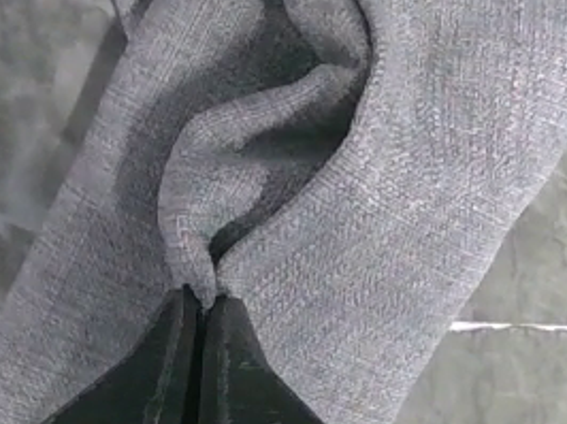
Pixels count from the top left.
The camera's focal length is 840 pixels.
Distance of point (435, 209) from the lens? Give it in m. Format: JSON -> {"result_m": 0.167}
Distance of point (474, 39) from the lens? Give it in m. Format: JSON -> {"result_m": 0.165}
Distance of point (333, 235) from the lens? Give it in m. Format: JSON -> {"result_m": 0.161}
